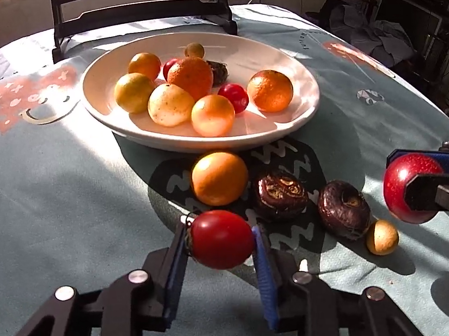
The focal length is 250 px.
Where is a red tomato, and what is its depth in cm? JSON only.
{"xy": [222, 242], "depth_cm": 10.4}
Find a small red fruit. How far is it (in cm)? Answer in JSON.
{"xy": [412, 164], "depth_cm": 9.8}
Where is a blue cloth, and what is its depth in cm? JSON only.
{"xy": [12, 209], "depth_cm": 14.2}
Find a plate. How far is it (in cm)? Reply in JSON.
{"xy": [244, 56], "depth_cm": 32.8}
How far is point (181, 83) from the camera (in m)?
0.219
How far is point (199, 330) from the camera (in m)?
0.114
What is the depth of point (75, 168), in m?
0.178
